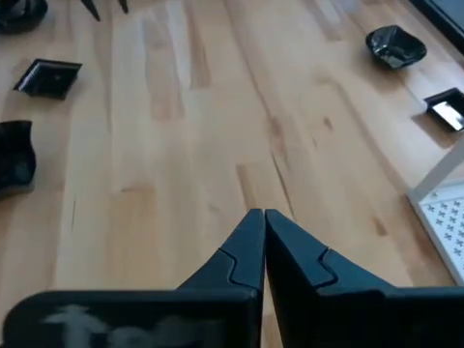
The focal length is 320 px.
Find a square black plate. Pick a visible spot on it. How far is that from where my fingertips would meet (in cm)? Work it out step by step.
Where the fingertips would meet: at (271, 226), depth ≈ 10.9 cm
Square black plate: at (47, 78), depth ≈ 39.6 cm
Ahead = object depth − fingertip depth = 39.6 − 10.9 = 28.7 cm
Right of the fingertips ≈ -25.5 cm
Down from the fingertips ≈ -13.7 cm
Distance = √(ahead² + right² + down²) = √(28.7² + (-25.5)² + (-13.7)²) = 40.8 cm
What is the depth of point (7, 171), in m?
0.311
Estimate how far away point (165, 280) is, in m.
0.273
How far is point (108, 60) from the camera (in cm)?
43.6
